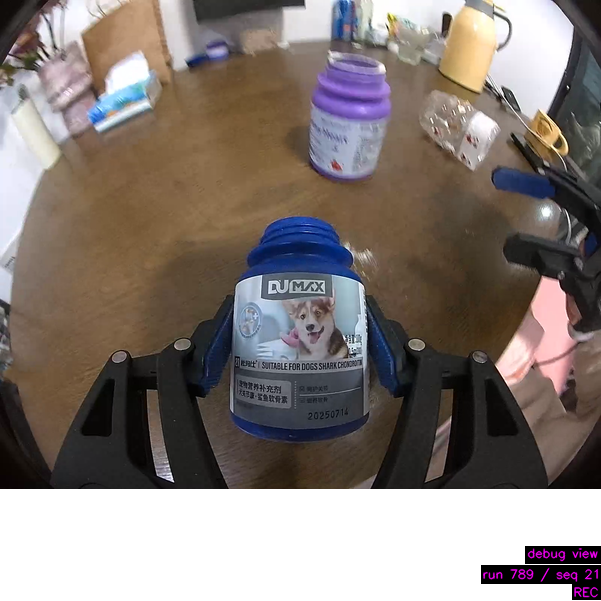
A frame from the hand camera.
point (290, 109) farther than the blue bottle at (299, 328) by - 18.7 cm
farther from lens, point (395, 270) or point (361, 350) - point (395, 270)
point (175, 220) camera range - 17.7 cm
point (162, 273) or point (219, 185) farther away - point (219, 185)
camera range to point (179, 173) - 20.6 cm
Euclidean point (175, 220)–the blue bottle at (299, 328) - 15.5 cm
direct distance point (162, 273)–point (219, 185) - 9.2 cm
